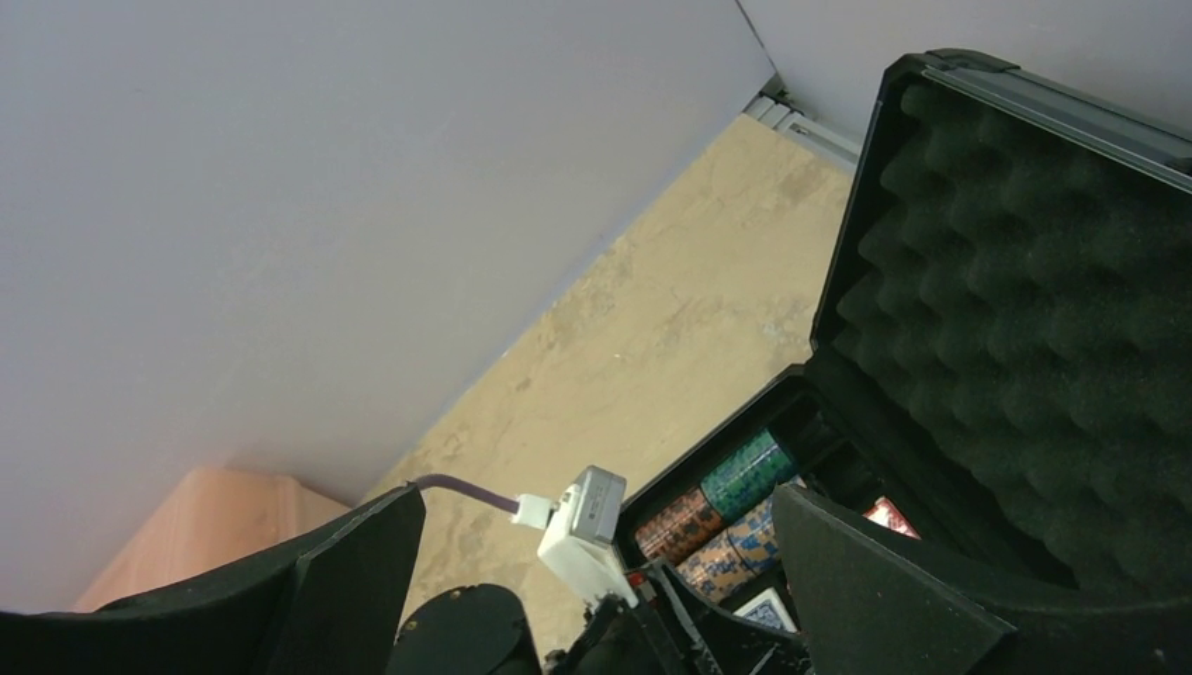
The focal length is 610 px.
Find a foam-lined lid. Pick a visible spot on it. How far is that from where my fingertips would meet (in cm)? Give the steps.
Where the fingertips would meet: at (597, 495), depth ≈ 14.6 cm
Foam-lined lid: at (1007, 301), depth ≈ 30.9 cm
Ahead = object depth - fingertip depth = 30.9 - 14.6 = 16.3 cm
Right of the fingertips ≈ 20.7 cm
Down from the fingertips ≈ -5.8 cm
Distance = sqrt(ahead^2 + right^2 + down^2) = sqrt(16.3^2 + 20.7^2 + (-5.8)^2) = 27.0 cm
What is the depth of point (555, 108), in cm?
63.7
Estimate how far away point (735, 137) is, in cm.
69.3
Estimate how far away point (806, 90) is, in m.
0.675
